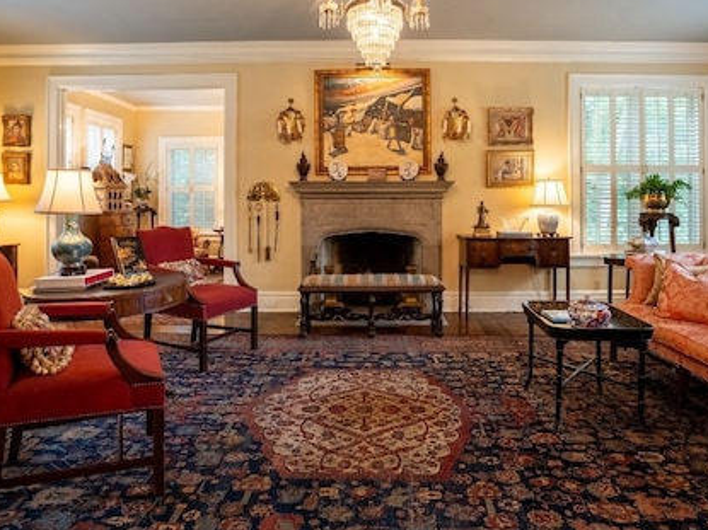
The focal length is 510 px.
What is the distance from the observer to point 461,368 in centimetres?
364

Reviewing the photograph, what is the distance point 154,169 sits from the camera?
345 inches

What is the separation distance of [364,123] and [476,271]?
2.05 meters

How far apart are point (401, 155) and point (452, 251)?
1.19 metres

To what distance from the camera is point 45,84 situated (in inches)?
216

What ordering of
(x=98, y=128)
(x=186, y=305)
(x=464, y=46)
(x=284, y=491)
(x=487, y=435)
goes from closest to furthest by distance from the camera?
(x=284, y=491) → (x=487, y=435) → (x=186, y=305) → (x=464, y=46) → (x=98, y=128)

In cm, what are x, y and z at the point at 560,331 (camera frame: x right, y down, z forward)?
(109, 34, 274)

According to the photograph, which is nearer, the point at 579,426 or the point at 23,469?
the point at 23,469

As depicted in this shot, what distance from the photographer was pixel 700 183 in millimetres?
5657

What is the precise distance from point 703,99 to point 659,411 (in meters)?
4.30

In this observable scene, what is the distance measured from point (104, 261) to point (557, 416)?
657 cm

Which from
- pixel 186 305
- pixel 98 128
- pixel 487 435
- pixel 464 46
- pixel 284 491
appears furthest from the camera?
pixel 98 128

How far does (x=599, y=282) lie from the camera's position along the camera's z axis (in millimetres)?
5747

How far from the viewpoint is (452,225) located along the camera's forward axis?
5621 millimetres

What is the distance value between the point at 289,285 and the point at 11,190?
10.8 ft

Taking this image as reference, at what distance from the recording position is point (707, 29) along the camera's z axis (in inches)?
196

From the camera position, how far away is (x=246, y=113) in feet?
18.1

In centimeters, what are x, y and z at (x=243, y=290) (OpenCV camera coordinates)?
(-87, 19, 404)

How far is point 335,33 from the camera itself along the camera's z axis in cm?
502

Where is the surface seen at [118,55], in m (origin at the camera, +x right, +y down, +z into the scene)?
(-2.59, -2.32, 5.44)

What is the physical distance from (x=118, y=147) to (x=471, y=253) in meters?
6.07

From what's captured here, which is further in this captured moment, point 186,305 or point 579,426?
point 186,305
